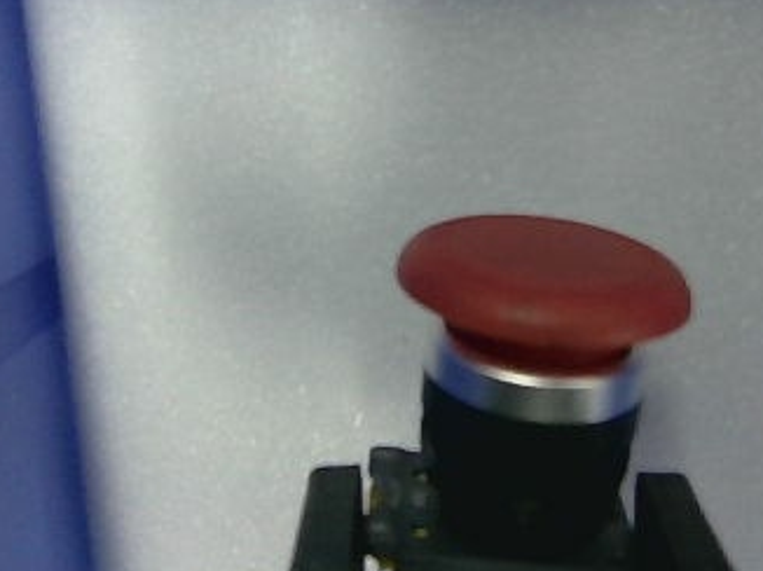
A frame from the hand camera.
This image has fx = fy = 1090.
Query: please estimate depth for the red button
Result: 12.6cm.
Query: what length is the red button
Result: 3.4cm.
